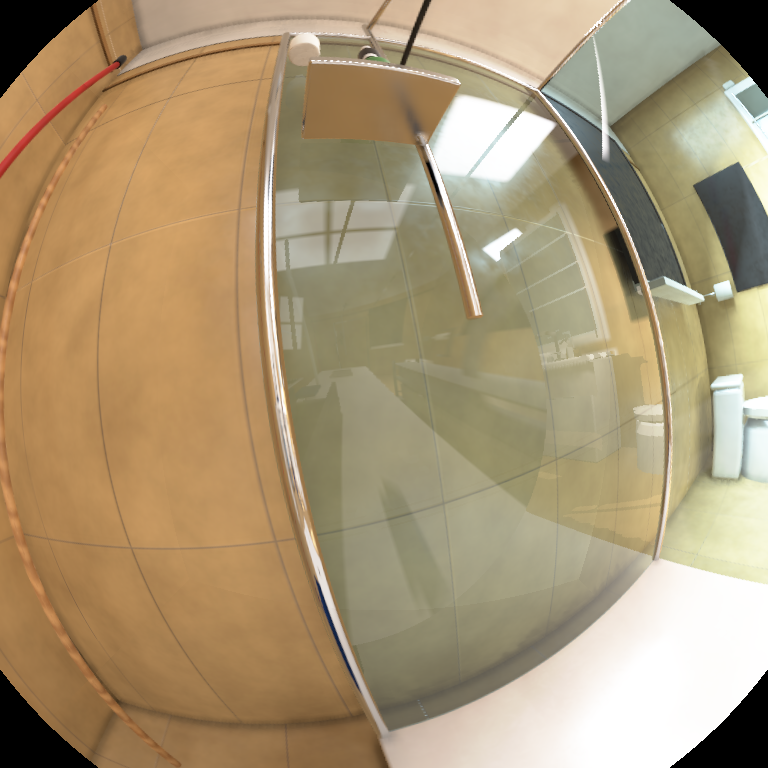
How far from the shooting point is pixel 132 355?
0.363m

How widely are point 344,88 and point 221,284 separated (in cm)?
37.5

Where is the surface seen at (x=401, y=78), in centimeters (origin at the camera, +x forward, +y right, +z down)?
(24.8, 2.5, -44.3)

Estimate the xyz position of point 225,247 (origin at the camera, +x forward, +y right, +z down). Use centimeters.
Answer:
(42.1, -28.3, -24.4)

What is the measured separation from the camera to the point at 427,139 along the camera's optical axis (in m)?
0.388

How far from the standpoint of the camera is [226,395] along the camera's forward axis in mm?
406

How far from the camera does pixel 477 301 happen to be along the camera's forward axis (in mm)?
393

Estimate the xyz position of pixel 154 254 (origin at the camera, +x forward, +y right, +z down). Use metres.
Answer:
(0.382, -0.431, -0.243)

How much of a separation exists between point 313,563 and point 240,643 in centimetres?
35.2

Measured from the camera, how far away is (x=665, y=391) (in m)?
0.581

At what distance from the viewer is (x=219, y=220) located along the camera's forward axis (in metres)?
0.420

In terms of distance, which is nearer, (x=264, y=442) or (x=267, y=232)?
(x=267, y=232)

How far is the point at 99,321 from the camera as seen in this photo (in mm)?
343

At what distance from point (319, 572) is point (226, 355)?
347 mm

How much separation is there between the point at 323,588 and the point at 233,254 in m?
0.539

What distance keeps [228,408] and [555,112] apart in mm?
1471

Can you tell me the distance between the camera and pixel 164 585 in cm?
33.1

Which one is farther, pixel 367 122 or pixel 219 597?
pixel 219 597

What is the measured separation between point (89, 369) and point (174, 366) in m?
0.207

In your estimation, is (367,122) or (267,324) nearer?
(267,324)

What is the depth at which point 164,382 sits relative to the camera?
37.8 cm
